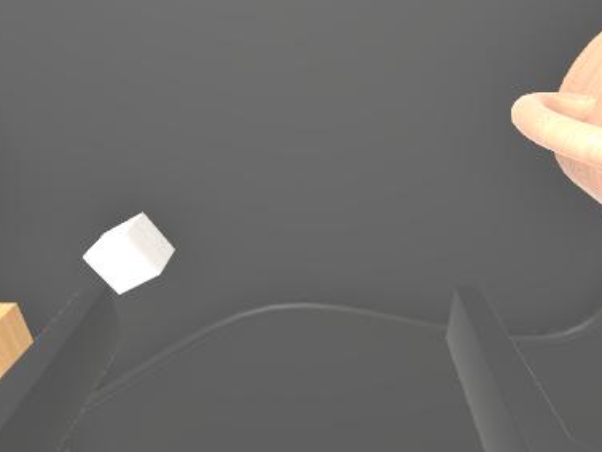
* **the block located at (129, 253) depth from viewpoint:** 0.196 meters.
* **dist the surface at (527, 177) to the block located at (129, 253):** 0.187 meters.
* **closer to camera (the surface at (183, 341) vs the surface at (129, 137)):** The surface at (129, 137).
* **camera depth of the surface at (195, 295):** 0.237 meters.
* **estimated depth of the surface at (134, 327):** 0.252 meters.
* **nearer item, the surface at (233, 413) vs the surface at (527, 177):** The surface at (527, 177).
